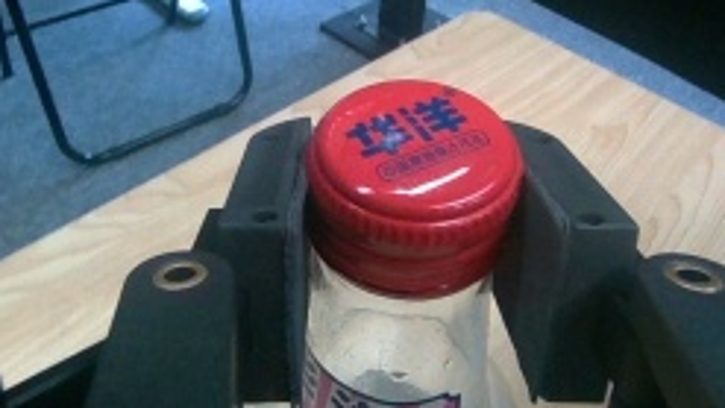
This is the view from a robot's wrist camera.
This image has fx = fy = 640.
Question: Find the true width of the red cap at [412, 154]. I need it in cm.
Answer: 2.8 cm.

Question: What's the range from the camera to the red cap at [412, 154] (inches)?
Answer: 3.5 in.

